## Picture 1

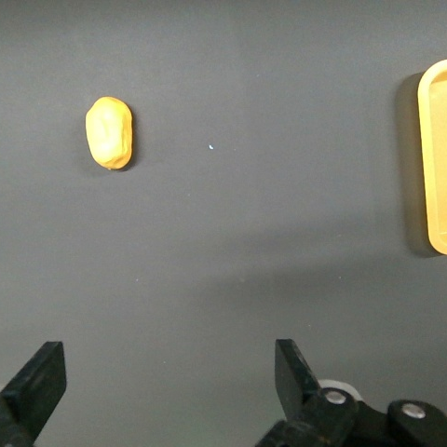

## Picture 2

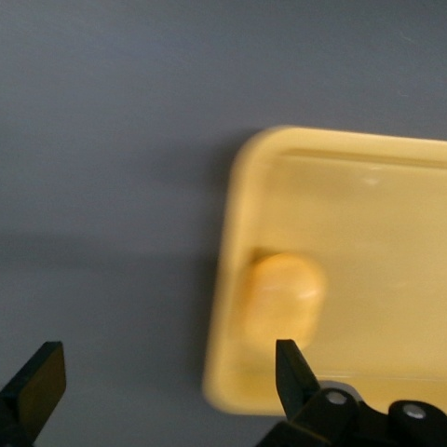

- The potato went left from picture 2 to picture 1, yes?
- yes
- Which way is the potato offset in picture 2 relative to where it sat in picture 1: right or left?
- right
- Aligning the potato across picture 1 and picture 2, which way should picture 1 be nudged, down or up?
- down
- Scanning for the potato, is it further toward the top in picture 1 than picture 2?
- yes
